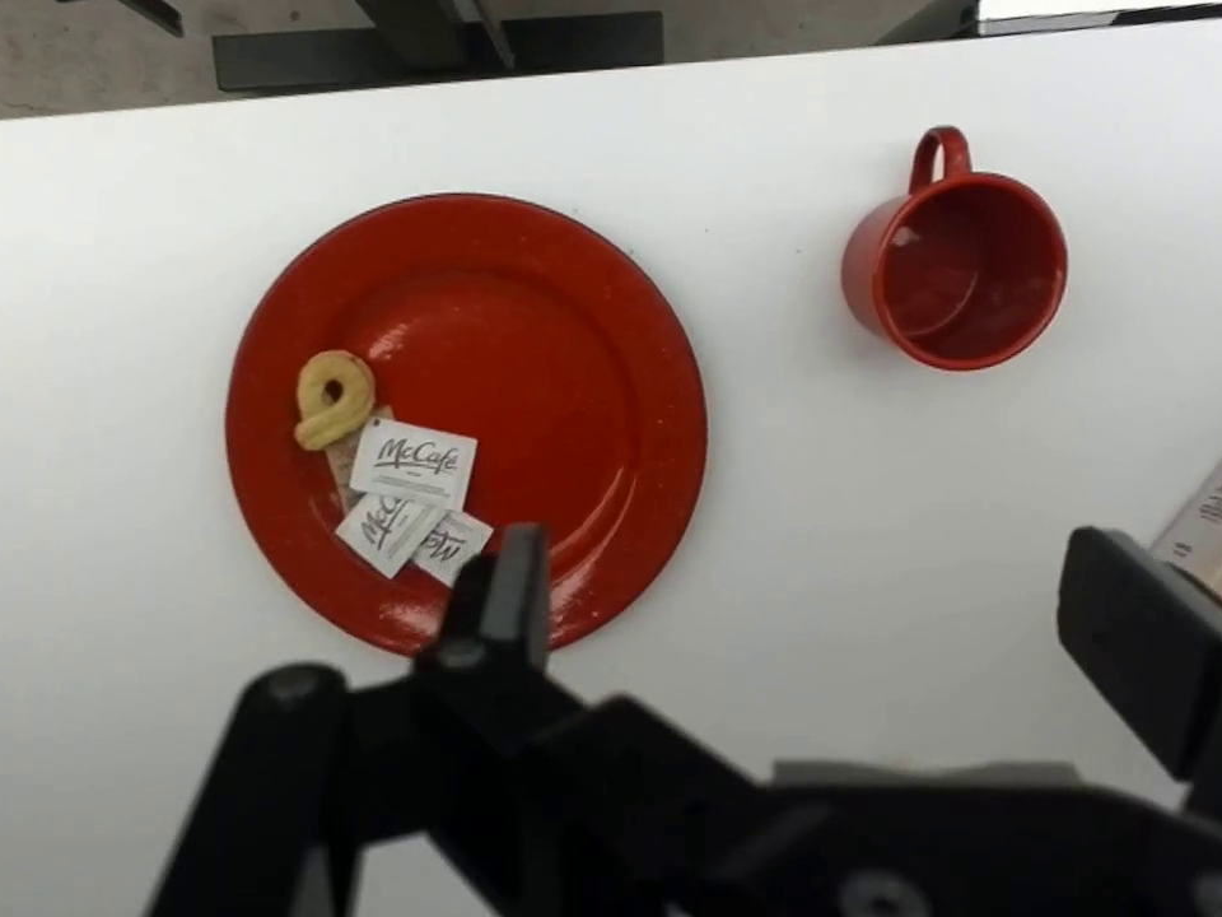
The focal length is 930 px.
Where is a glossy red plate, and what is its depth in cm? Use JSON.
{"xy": [573, 383], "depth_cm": 51.9}
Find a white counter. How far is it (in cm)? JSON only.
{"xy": [65, 713], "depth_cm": 55.4}
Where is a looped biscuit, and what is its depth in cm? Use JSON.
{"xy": [325, 424], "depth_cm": 50.0}
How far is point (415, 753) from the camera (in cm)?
11.0
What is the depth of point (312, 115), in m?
0.491
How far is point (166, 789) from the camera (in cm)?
56.5
